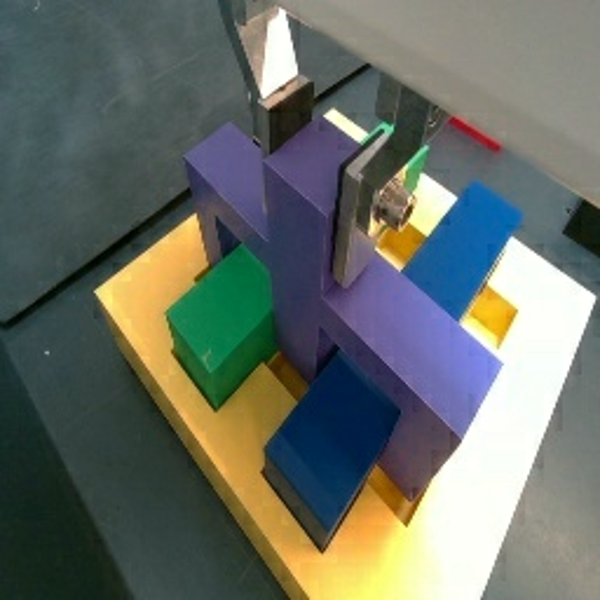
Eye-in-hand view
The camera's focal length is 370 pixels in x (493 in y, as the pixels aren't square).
closer to camera: pixel (549, 488) or pixel (62, 125)? Answer: pixel (549, 488)
Pixel (212, 212) closer than 0.1 metres to the lens? Yes or no? Answer: no
depth from camera for pixel (202, 22)
In m, please. No need to be exact. Just the number. Answer: 0.34
In terms of distance from the camera, by what margin does pixel (71, 446) exceed pixel (294, 350) (m)? No need to be exact. Just the number. Answer: 0.04
distance from camera to pixel (305, 542) (m)? No need to be exact. Just the number. Answer: 0.16
